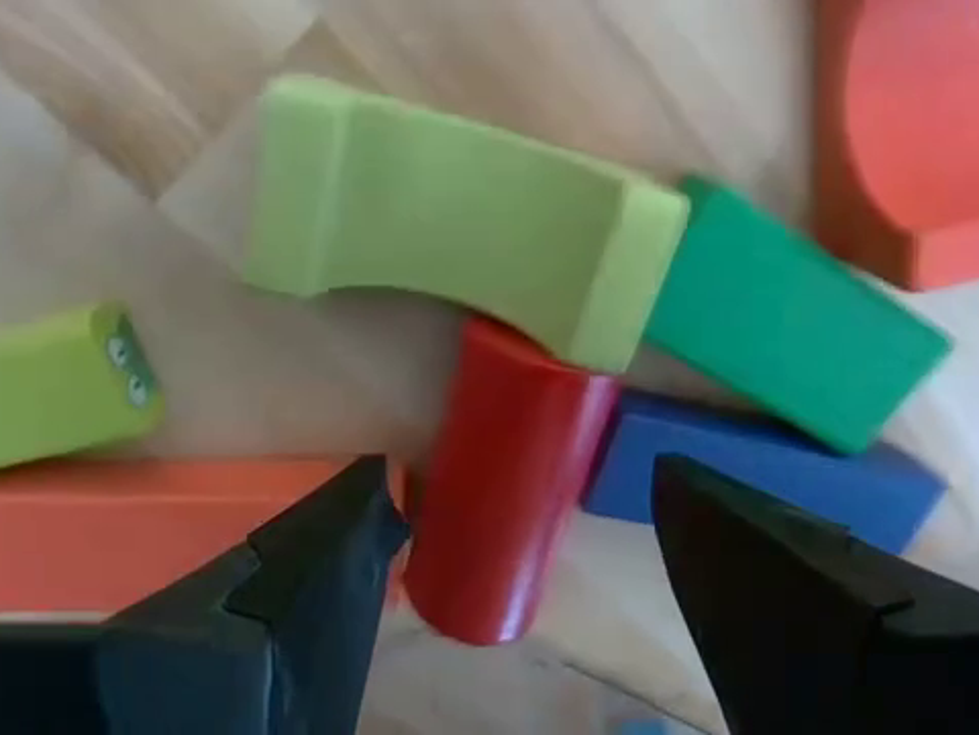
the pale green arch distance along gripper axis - 0.6 cm.
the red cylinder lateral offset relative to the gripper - 0.4 cm to the left.
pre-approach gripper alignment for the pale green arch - 1.4 cm to the left and 4.3 cm up.
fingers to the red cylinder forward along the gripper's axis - 0.6 cm.
